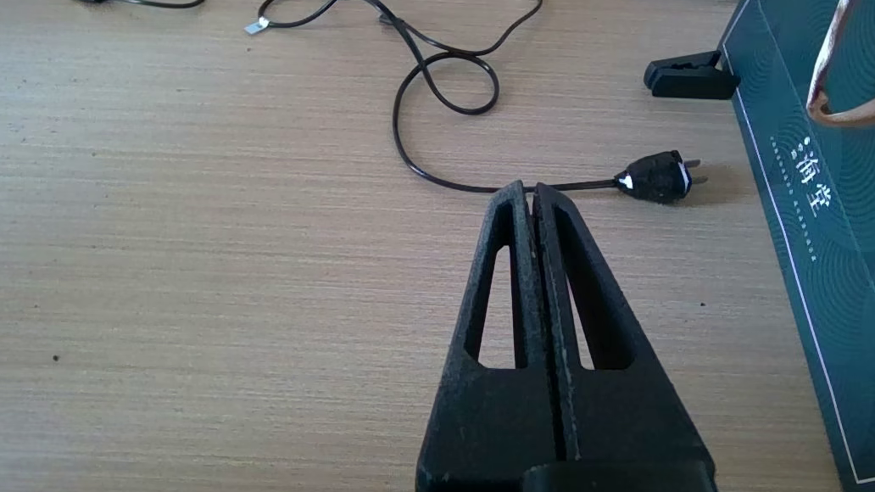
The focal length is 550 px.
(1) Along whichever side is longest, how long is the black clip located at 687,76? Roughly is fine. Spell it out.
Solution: Seven centimetres
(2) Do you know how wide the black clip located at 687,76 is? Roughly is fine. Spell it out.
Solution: Three centimetres
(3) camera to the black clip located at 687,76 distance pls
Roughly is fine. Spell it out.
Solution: Forty-two centimetres
